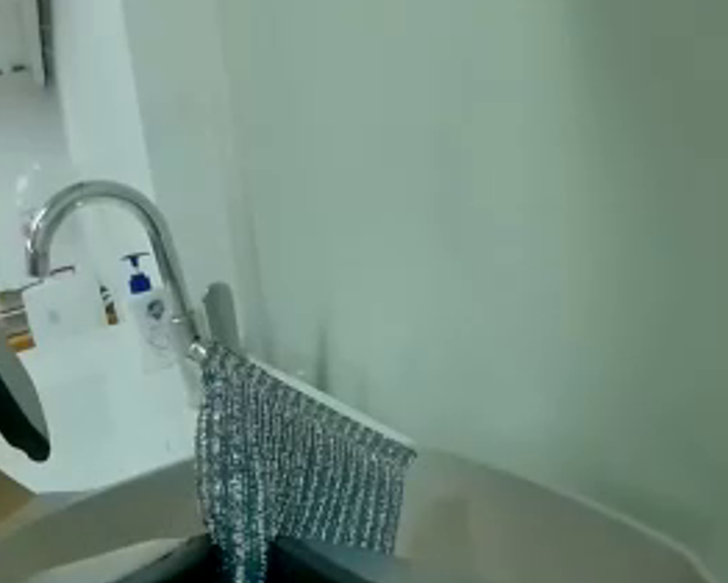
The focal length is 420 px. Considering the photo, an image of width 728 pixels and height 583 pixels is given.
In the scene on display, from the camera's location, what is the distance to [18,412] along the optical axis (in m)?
0.171

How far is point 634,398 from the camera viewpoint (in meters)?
0.275

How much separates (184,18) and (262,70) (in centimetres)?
20.3

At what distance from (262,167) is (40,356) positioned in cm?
56.6

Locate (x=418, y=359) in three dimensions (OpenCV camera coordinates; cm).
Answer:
(5.8, 7.0, 44.4)

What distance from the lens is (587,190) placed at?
0.279 metres

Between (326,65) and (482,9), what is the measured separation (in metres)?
0.205

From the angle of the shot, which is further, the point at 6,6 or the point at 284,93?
the point at 6,6

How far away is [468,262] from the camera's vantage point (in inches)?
14.62

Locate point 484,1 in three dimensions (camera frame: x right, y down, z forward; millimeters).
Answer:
(100, -217, 295)

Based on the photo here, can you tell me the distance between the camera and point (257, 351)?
0.749 meters

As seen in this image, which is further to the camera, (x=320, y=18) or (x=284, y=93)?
(x=284, y=93)

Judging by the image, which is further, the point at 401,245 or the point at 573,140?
the point at 401,245

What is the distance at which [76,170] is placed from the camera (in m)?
1.448

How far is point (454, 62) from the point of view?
1.091ft

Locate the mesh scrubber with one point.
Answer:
(257, 501)

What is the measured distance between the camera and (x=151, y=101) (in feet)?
1.911

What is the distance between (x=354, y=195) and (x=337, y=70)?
138 mm
